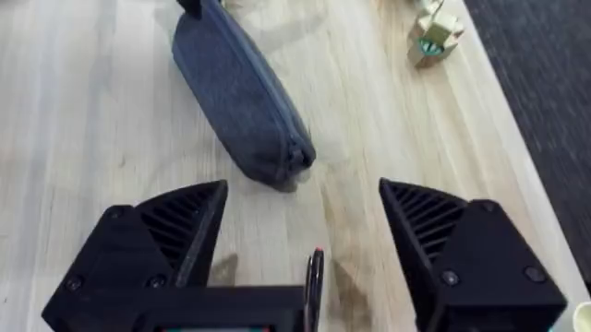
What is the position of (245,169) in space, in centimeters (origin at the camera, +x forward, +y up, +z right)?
(37.0, -0.9, -5.9)

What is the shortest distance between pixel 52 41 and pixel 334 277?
427 mm

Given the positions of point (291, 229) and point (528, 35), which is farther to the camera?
point (528, 35)

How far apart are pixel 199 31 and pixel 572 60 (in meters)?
2.327

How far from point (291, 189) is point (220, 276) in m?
0.119

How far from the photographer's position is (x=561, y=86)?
1.824m

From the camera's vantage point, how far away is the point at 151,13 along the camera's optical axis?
44.3cm

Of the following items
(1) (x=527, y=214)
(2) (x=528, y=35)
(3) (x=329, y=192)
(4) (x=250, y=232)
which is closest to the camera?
(4) (x=250, y=232)

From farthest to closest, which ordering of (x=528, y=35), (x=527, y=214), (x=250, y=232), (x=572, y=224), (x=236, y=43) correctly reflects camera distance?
(x=528, y=35), (x=572, y=224), (x=527, y=214), (x=250, y=232), (x=236, y=43)

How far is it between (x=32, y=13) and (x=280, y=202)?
379 mm

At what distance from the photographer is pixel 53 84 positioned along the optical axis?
380mm

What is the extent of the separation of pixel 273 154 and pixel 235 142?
50 mm

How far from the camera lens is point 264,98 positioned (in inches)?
12.63

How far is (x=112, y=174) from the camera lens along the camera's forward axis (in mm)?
354

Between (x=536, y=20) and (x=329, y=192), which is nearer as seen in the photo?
(x=329, y=192)

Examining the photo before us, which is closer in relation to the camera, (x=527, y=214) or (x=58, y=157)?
(x=58, y=157)

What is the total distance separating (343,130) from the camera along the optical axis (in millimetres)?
431

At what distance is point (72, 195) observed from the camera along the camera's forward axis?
0.339 meters

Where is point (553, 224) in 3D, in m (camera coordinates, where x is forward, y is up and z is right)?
(0.438, -0.082, 0.330)

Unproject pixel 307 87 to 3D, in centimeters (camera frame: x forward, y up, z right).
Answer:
(44.6, 9.8, 1.0)

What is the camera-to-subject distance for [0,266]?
0.304m

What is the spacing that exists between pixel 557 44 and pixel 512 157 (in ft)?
6.644

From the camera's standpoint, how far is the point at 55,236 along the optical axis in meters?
0.322
